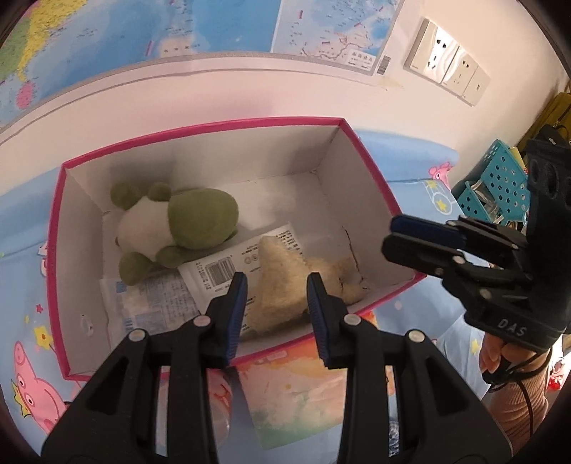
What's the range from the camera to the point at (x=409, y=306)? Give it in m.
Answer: 0.231 m
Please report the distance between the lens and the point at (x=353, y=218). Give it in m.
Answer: 0.228 m
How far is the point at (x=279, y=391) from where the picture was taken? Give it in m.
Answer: 0.127 m
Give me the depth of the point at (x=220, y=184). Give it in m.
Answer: 0.241 m
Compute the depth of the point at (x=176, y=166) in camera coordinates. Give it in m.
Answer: 0.190 m
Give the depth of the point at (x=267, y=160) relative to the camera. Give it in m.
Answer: 0.230 m
